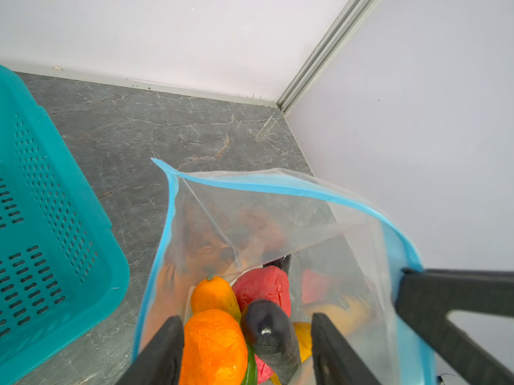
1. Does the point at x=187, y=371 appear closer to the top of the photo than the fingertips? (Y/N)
N.
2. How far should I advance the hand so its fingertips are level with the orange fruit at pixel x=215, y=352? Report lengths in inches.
Around 1.5 in to go.
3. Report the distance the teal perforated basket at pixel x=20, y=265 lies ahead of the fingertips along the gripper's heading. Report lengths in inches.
5.1 in in the pointing direction.
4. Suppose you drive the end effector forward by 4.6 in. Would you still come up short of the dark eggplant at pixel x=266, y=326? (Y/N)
N
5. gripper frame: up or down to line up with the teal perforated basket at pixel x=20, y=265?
It's down.
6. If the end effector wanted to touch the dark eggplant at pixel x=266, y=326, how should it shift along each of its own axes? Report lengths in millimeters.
Move the gripper 21 mm to the right, 80 mm down and 61 mm forward.
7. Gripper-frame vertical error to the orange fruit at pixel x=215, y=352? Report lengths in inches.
In gripper coordinates, the vertical correction needed to align with the orange fruit at pixel x=215, y=352 is 2.9 in down.
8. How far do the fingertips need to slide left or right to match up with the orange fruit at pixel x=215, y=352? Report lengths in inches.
Estimate: 0.7 in to the left.
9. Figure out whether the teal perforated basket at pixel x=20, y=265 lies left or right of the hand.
From what I can see, left.
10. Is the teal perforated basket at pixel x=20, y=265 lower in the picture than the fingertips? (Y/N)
N.
